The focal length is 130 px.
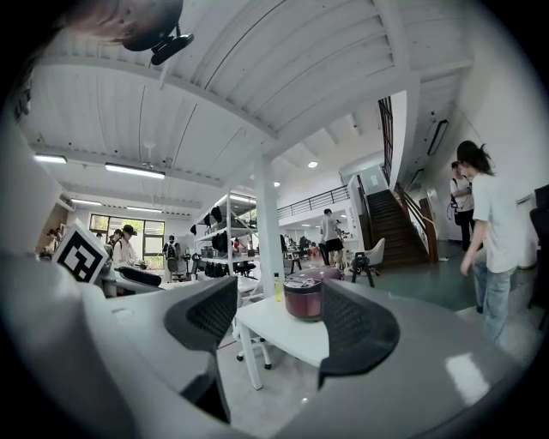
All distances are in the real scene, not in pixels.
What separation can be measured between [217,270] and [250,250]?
2.026 feet

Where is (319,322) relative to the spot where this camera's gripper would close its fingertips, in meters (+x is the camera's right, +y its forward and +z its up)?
(0.201, 0.383, -0.453)

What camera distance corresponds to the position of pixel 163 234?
4.37m

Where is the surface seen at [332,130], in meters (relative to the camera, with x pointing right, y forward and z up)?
(2.619, 5.326, 4.137)

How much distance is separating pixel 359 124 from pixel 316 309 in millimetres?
7456

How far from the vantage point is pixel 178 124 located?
1.35 metres

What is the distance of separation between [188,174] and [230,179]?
98.2cm

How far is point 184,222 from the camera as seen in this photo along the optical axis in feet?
16.36

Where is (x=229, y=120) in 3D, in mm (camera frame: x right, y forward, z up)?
(-699, 1530, 1365)

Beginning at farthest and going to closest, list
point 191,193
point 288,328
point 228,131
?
point 191,193, point 228,131, point 288,328

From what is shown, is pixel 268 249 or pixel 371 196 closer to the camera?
pixel 268 249

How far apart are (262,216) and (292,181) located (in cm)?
668.4

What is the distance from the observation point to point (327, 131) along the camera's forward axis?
17.663 ft

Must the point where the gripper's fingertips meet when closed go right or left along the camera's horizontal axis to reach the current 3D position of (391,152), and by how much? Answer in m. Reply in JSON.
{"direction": "right", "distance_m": 3.569}

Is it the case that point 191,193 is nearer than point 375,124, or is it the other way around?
point 191,193

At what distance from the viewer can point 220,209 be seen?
6.118 ft

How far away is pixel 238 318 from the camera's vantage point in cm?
61.7

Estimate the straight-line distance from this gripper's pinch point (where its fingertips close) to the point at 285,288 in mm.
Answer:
558

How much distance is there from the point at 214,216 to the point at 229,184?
4.137 ft

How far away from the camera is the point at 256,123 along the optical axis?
1546mm

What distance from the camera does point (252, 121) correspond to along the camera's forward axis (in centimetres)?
148.9

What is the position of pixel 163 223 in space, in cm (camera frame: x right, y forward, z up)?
(-493.9, 445.1, -32.5)

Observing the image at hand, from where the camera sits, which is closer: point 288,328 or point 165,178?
point 288,328

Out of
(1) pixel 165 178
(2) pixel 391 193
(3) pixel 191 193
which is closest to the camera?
(1) pixel 165 178

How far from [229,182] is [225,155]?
69.9 cm

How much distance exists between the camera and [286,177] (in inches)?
315.31

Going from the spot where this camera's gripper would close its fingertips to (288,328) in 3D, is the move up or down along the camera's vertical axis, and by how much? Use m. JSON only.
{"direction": "down", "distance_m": 0.469}
